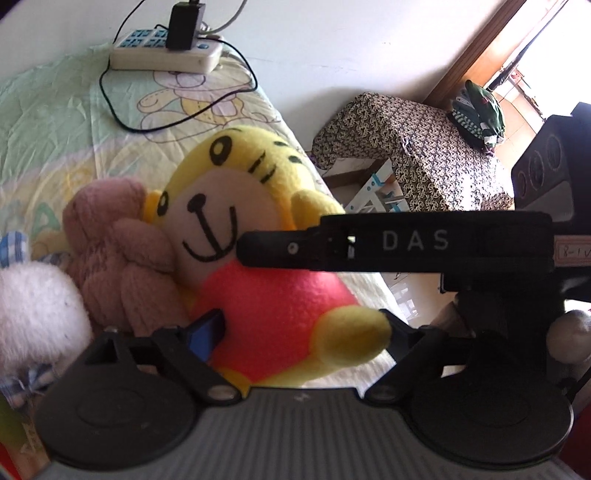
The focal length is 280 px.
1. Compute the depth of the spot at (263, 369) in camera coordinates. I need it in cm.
12.0
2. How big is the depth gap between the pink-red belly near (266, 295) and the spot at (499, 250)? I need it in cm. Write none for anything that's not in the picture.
5.7
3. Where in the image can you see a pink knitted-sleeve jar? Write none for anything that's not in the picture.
none
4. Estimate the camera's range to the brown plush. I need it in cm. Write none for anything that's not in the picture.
13.4
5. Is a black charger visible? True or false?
true
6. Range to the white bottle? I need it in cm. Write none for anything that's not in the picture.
none
